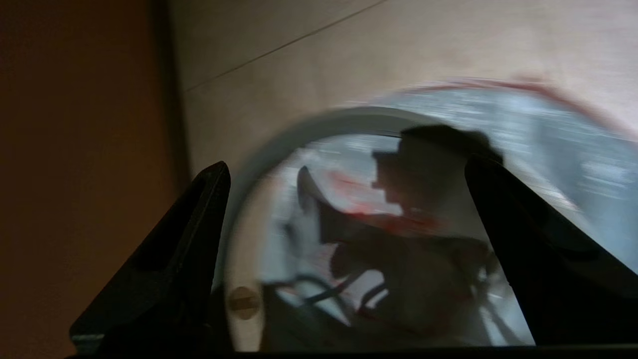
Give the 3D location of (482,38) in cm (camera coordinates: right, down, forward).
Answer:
(23.9, -21.1, 46.3)

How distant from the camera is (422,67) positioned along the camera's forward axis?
0.499 meters

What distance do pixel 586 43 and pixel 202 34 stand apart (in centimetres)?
68.5

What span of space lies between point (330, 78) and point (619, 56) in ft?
1.287

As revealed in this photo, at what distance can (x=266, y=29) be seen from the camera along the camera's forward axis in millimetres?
633

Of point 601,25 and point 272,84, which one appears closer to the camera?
point 601,25

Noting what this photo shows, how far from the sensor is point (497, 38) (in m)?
0.454

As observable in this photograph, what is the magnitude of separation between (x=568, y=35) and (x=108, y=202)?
72.0 centimetres

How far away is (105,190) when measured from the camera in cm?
53.3

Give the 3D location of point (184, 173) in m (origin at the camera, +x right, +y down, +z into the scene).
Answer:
(-0.287, -0.024, 0.699)

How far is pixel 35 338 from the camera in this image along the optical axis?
407 millimetres

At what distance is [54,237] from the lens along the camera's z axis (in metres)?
0.452

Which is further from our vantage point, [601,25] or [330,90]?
[330,90]

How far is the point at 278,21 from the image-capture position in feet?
2.030

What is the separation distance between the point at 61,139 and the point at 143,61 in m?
0.258

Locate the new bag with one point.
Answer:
(499, 120)

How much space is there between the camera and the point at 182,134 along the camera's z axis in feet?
2.348
